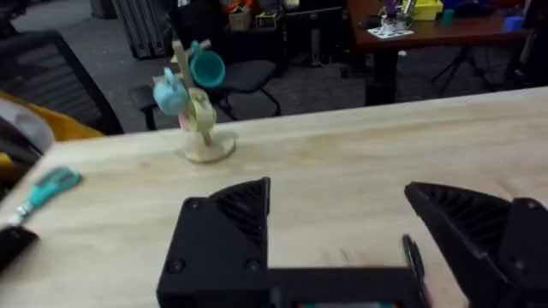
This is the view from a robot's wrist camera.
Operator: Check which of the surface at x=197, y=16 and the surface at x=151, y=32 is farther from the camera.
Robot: The surface at x=151, y=32
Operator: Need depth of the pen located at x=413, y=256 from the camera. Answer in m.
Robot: Around 0.38 m
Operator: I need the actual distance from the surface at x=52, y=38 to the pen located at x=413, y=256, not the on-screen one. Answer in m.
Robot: Around 1.42 m
